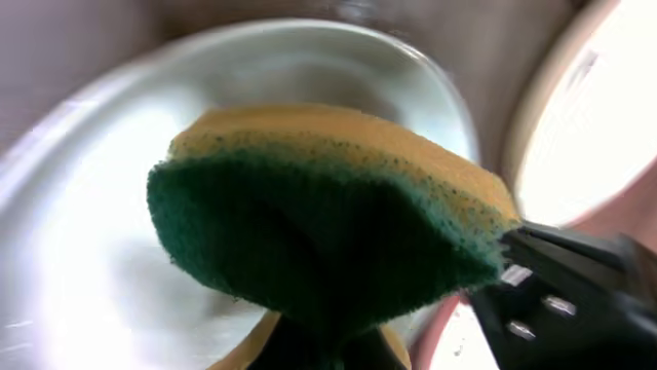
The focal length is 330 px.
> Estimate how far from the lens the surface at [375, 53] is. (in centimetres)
11.5
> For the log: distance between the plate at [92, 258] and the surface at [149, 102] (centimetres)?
4.9
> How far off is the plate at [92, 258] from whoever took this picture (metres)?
0.096
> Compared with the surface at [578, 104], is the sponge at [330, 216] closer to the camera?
yes
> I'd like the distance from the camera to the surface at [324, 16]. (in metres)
0.107
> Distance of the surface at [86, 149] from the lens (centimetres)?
8.6
